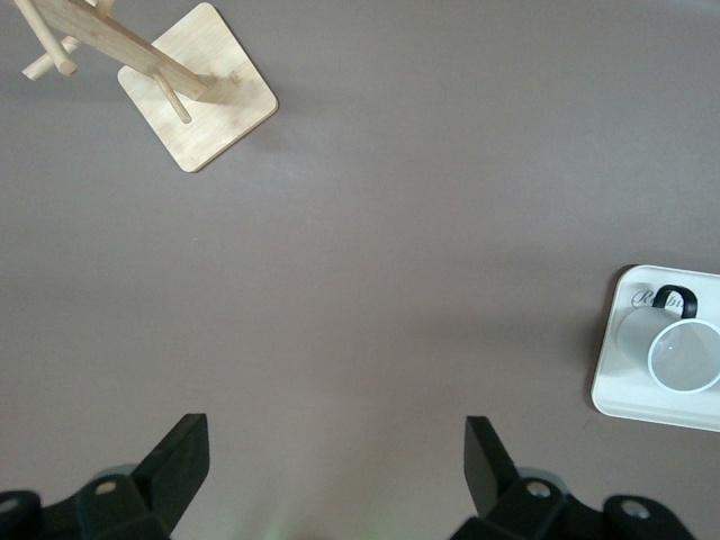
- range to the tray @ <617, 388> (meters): 0.62
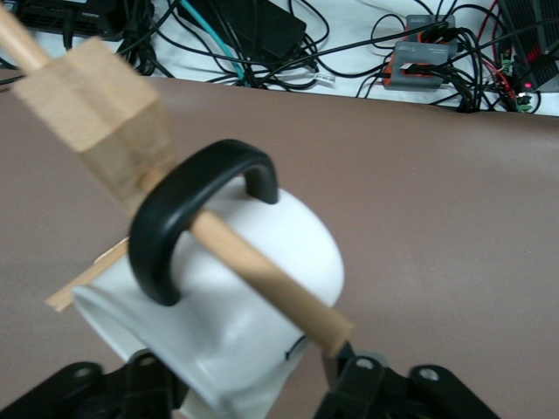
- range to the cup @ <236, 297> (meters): 0.11
